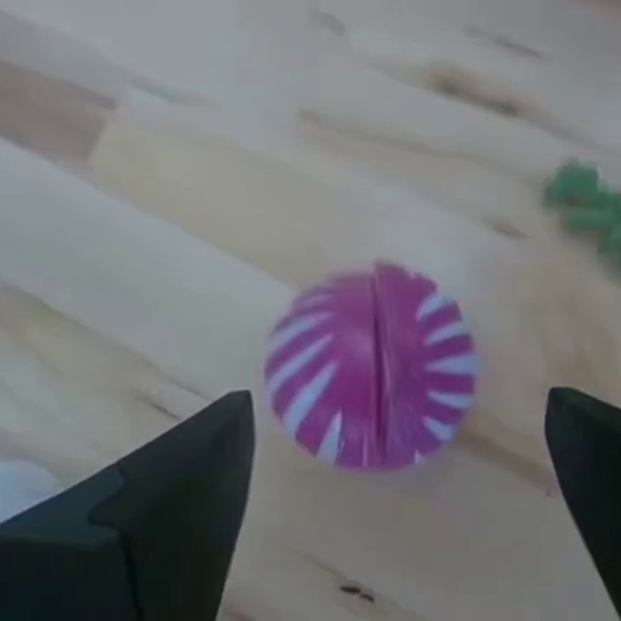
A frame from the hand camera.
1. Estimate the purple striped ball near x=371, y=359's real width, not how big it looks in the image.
5.2 centimetres
